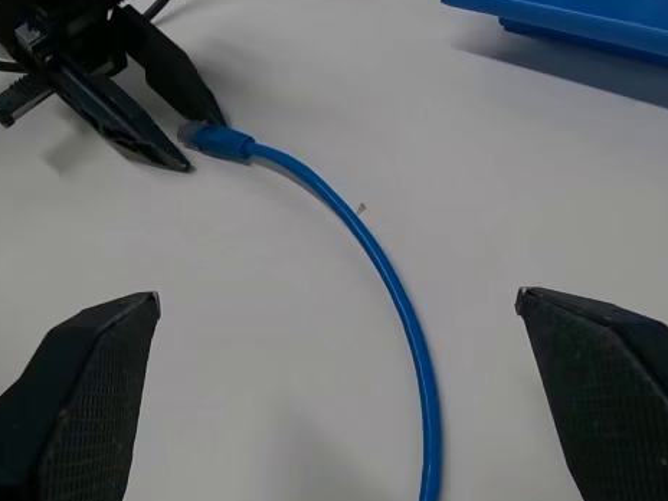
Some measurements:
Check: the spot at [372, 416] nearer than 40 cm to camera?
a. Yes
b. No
a
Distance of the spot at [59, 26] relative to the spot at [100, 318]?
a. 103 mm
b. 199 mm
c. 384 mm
b
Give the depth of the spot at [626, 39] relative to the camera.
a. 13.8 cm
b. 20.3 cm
b
